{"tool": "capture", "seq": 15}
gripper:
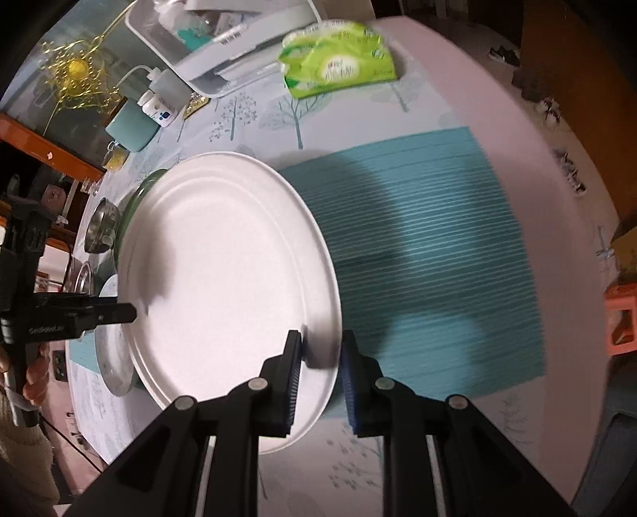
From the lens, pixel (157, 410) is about 22.5 cm away.
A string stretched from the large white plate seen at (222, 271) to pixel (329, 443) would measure 15.3 cm.
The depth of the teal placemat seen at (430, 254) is 16.5 cm.
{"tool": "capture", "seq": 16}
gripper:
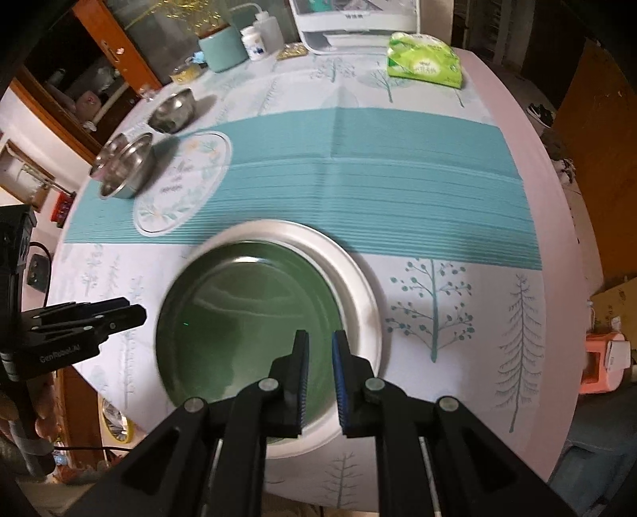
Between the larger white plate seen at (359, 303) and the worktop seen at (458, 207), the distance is 14.9 cm.
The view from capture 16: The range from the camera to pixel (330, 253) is 20.9 cm.
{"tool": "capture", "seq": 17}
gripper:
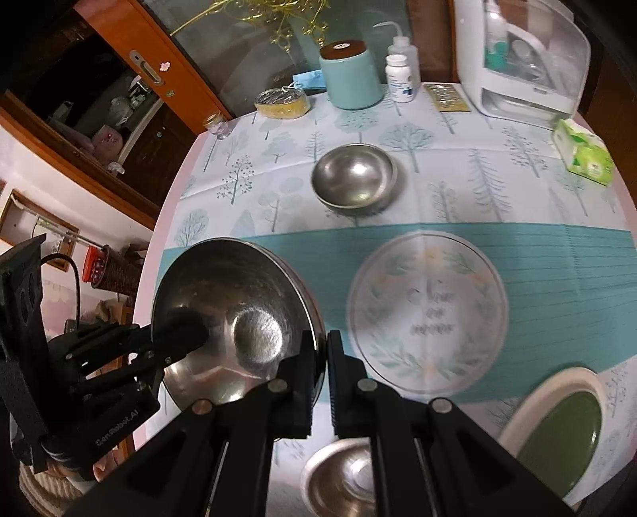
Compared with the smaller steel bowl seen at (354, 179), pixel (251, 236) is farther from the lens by 6.3 cm.
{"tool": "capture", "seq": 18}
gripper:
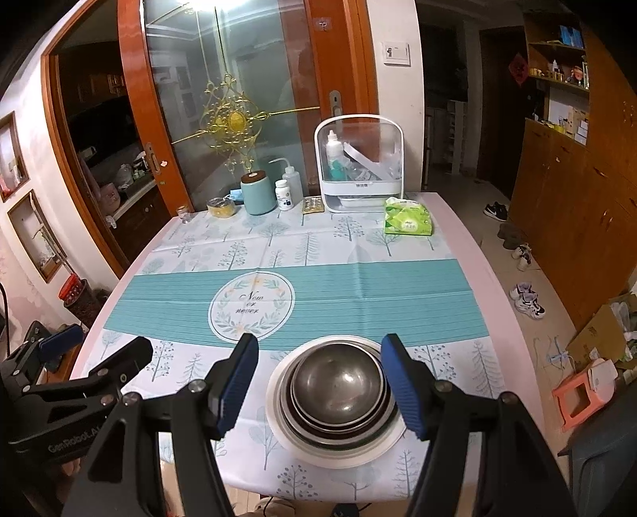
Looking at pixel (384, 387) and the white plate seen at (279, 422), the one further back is the white plate seen at (279, 422).
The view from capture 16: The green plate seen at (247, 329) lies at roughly 20.6 cm from the camera.
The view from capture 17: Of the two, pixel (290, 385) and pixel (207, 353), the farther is pixel (207, 353).
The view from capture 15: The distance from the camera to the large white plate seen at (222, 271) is 15.6 cm.
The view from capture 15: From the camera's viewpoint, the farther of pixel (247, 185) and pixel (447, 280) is pixel (447, 280).
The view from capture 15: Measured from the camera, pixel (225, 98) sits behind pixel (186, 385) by 15.5 cm.
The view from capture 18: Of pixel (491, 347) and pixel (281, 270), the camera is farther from pixel (281, 270).
